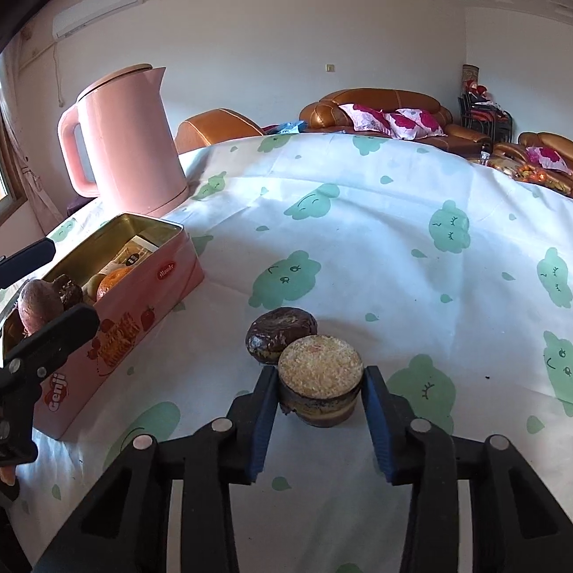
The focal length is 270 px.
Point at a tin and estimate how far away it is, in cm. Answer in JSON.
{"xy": [139, 318], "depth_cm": 15.8}
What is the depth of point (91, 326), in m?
0.090
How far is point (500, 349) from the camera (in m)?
0.142
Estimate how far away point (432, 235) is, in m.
0.232
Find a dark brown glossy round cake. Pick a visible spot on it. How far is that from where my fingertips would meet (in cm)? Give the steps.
Where the fingertips would meet: at (320, 378), depth ≈ 12.9 cm
Dark brown glossy round cake: at (281, 333), depth ≈ 13.8 cm
Forward = object depth − fingertip depth = 13.8 − 12.9 = 0.9 cm
Right of the fingertips ≈ -2.0 cm
Down from the fingertips ≈ -2.1 cm
Distance = √(forward² + right² + down²) = √(0.9² + (-2.0)² + (-2.1)²) = 3.0 cm
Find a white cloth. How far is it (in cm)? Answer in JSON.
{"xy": [359, 229], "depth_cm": 23.9}
